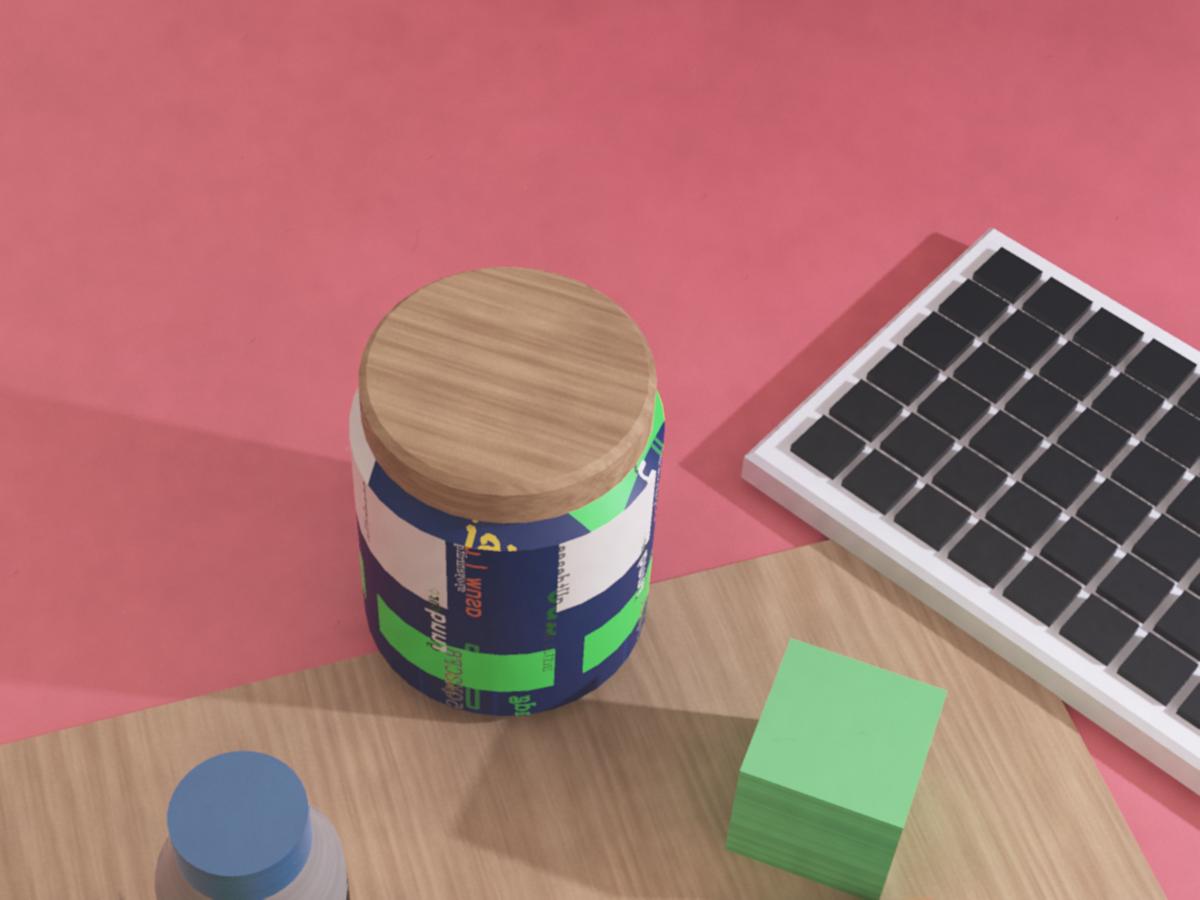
Depth check: which is nearer the camera, the spot at pixel column 606, row 292 or the block @ column 833, row 770?
=> the block @ column 833, row 770
Calculate the distance from the block @ column 833, row 770 to the jar @ column 506, row 488. A rough figure will do.
=> about 11 centimetres
What is the distance between the camera and the jar @ column 506, row 488? A rough figure will do.
=> about 48 centimetres
